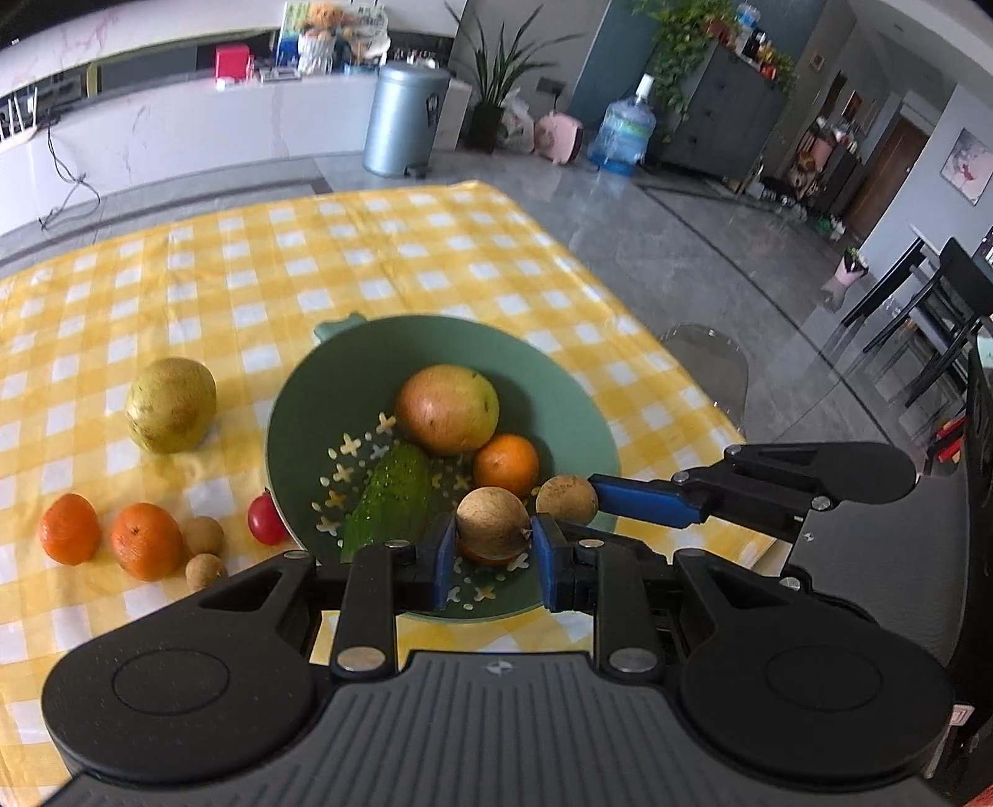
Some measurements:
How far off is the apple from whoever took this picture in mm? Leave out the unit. 275
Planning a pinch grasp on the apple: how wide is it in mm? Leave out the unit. 66
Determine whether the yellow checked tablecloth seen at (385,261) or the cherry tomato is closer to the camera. cherry tomato
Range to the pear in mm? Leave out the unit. 227
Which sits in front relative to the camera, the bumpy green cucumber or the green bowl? bumpy green cucumber
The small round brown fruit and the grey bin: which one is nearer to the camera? small round brown fruit
